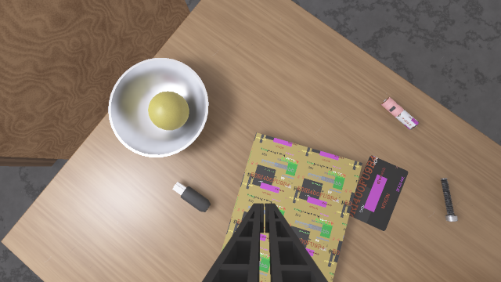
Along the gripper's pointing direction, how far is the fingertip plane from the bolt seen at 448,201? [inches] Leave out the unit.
6.7
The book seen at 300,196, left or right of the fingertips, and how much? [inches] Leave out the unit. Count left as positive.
-1.9
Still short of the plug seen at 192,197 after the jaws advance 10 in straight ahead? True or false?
False
